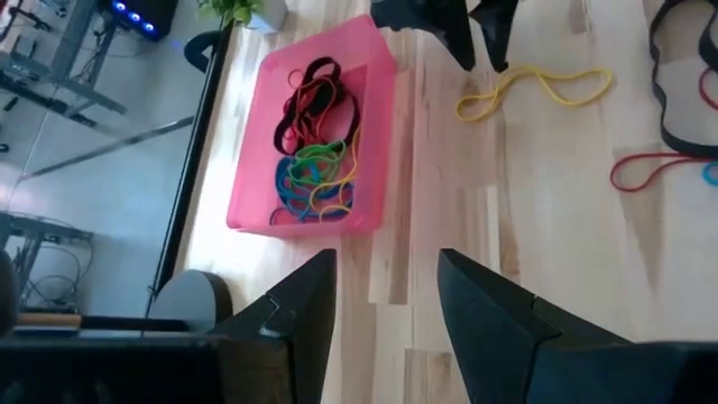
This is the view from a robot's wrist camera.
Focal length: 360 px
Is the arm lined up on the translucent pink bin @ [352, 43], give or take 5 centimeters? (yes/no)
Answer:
no
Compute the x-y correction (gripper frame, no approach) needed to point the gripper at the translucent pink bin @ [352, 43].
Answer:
2.3 centimeters to the left, then 9.2 centimeters up
